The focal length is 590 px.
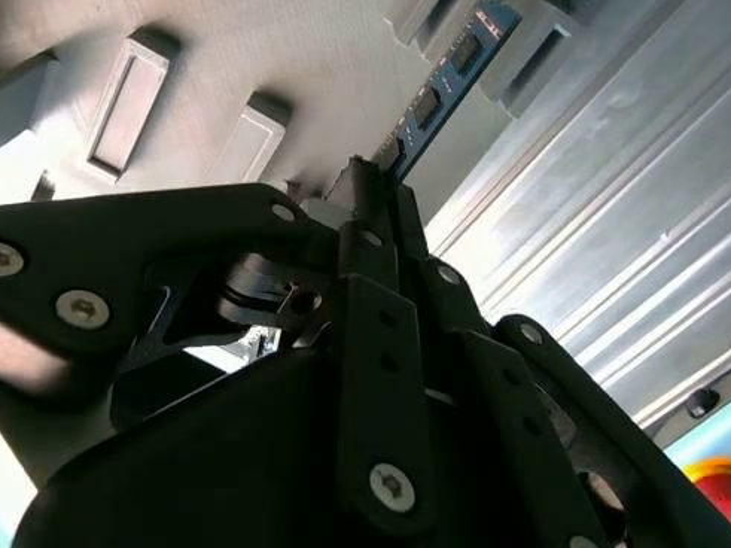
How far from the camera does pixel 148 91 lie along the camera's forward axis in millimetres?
209

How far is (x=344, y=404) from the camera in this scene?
7.6 centimetres

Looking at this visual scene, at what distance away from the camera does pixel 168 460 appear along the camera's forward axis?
65 mm

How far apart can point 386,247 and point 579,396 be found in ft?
0.154

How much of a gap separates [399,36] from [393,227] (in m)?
0.076

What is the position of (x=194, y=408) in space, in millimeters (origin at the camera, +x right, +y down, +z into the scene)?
(-21, 17, 73)

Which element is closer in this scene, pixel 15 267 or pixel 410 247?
pixel 15 267

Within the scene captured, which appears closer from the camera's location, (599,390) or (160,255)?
(160,255)

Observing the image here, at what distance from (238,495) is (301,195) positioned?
18.6cm

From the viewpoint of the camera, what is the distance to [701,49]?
0.217 meters

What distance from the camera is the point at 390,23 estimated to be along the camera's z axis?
0.657 ft

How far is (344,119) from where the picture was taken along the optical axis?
0.225 m

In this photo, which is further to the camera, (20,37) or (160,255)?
(20,37)

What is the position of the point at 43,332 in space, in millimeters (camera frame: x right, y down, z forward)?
(-39, 7, 69)

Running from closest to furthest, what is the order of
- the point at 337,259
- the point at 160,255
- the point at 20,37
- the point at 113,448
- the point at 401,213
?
the point at 113,448 → the point at 160,255 → the point at 337,259 → the point at 401,213 → the point at 20,37

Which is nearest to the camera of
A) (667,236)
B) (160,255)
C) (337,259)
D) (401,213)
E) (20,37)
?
(160,255)

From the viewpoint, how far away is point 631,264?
0.271 metres

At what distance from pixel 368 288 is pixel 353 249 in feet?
0.054

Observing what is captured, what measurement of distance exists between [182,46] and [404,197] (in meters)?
0.113

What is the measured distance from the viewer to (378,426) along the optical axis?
75mm

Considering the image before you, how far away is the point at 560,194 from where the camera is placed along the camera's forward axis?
0.250 m

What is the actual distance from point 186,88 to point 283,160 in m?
0.046

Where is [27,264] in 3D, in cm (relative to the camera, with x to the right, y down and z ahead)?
(-4.5, -0.1, 7.6)
